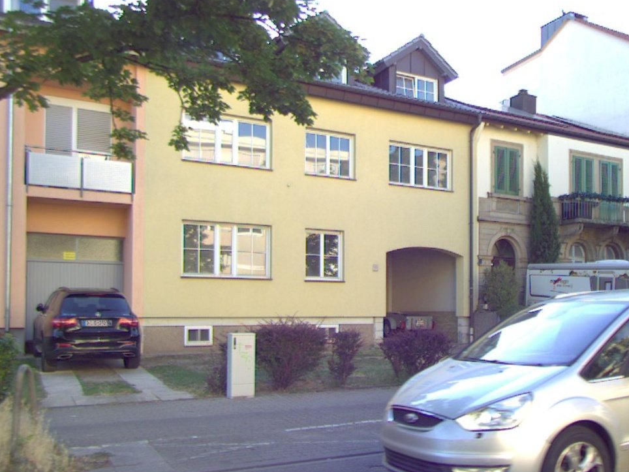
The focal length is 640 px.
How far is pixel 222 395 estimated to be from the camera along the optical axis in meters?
10.1

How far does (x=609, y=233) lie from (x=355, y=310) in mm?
11380

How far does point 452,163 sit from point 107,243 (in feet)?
38.9

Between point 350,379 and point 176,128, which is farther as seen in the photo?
point 350,379

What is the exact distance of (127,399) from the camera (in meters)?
9.88

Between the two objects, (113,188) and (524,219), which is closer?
(113,188)

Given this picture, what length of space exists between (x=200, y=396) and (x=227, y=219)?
9.14 meters

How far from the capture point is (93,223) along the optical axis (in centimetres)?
1831

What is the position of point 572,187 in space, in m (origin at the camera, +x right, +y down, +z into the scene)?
(9.34, -1.70, 22.62)

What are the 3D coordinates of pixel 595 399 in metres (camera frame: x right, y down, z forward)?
(2.05, 1.14, 4.45)

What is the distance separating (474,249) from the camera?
2232 centimetres

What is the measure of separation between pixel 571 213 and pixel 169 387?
16.6 metres

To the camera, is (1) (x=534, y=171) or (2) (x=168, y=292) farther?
(1) (x=534, y=171)

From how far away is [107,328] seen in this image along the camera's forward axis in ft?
43.8

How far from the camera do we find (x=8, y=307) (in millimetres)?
16211

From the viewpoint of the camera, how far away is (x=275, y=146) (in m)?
19.5

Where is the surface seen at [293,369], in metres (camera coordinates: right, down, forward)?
(-0.36, 2.31, 11.54)

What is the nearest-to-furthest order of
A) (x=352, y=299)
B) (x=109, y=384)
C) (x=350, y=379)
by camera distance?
(x=109, y=384) → (x=350, y=379) → (x=352, y=299)

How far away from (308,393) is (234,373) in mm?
1259

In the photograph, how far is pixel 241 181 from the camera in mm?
18867

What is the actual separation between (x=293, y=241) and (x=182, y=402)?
33.0 feet

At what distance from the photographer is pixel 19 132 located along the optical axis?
57.9 ft

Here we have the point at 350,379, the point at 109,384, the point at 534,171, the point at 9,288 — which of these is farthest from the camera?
the point at 534,171
